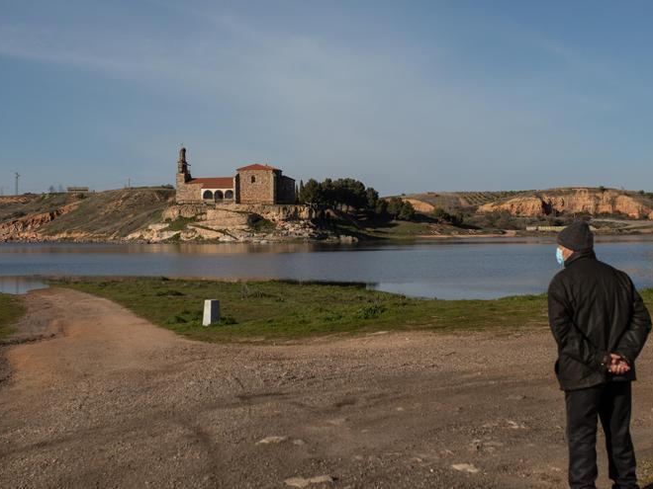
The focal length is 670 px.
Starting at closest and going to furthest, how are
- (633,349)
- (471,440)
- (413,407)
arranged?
(633,349) < (471,440) < (413,407)

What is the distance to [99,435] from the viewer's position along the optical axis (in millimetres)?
9468

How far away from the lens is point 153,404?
1130cm

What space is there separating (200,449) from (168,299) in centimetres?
2731

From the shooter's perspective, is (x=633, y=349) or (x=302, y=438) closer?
(x=633, y=349)

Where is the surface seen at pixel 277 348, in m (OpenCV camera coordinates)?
(-1.26, 2.68, 17.25)

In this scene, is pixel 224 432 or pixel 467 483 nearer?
pixel 467 483

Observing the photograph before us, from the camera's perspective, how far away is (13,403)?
12.2 meters

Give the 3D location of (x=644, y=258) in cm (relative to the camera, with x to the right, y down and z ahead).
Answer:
(3277, 144, 7046)

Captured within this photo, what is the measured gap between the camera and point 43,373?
50.4ft

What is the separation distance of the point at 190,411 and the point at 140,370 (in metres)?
4.64

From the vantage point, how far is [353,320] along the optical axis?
21.5m

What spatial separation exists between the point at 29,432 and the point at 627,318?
8336 mm

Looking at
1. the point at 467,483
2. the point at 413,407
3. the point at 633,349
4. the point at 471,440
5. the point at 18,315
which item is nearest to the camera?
the point at 633,349

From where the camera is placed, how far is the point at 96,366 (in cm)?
1581

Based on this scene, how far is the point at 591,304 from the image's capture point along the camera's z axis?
6.16m

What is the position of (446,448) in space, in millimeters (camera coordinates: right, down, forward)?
(1473, 2516, 8299)

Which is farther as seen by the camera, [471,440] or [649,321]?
[471,440]

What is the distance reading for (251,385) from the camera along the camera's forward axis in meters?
12.4

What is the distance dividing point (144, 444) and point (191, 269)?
63.1 meters

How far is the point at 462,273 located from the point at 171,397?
47.9 meters

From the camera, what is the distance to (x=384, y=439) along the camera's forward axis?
28.8ft

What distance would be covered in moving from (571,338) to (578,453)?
1.10m
